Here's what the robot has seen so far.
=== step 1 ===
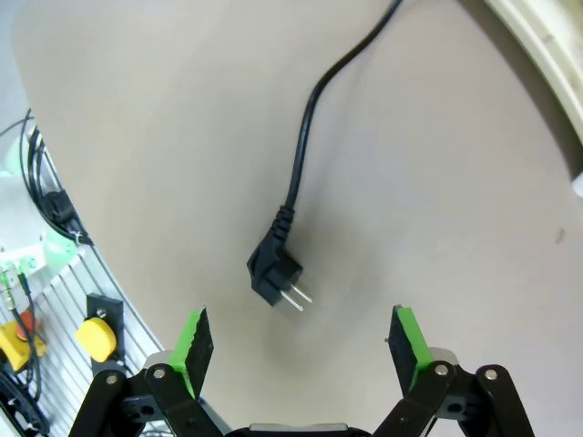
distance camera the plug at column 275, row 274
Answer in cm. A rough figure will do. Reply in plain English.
Somewhere near 22 cm.
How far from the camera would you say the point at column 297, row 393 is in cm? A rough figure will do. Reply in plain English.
Close to 26 cm.
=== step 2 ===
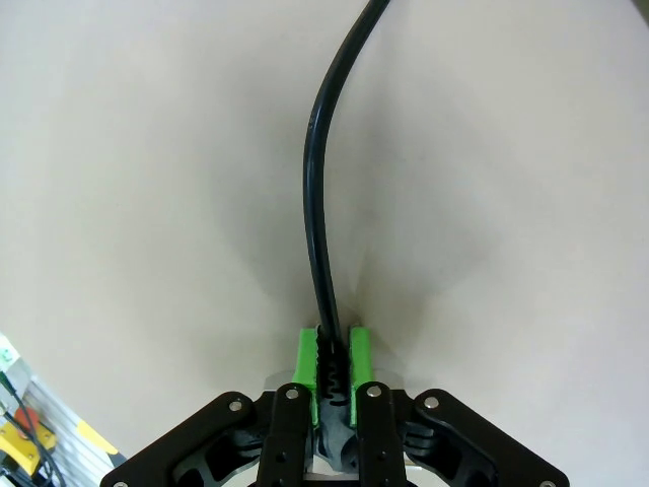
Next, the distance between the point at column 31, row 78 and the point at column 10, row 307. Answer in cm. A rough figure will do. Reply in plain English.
Around 14 cm, point to point.
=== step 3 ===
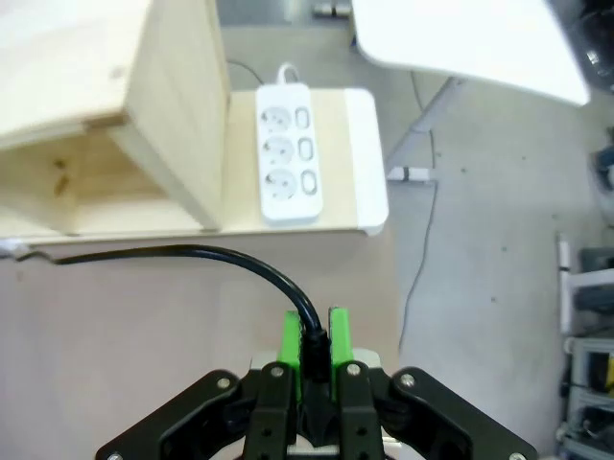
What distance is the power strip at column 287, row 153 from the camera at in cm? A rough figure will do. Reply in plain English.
Maybe 40 cm.
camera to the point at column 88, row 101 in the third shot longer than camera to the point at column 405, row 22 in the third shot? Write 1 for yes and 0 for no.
0
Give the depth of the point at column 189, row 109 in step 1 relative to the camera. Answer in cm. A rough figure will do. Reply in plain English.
Roughly 25 cm from the viewpoint.
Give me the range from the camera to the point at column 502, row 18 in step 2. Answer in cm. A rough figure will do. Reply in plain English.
The depth is 11 cm.
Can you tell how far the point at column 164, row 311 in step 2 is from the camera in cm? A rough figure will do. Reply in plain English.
It's roughly 16 cm from the lens.
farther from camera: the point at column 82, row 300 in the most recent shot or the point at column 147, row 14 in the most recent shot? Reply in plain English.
It would be the point at column 82, row 300 in the most recent shot.
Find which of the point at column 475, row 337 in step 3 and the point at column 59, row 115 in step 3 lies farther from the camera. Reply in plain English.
The more distant is the point at column 475, row 337 in step 3.
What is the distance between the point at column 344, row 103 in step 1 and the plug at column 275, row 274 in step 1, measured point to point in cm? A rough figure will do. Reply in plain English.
approx 14 cm
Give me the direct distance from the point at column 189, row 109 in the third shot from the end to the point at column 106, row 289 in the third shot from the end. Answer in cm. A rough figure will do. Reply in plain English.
About 31 cm, straight-line.
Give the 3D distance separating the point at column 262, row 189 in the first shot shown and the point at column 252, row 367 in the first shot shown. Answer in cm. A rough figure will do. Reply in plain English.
Roughly 15 cm in a straight line.
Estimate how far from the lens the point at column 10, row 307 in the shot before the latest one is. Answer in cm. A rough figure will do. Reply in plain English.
That's 16 cm.
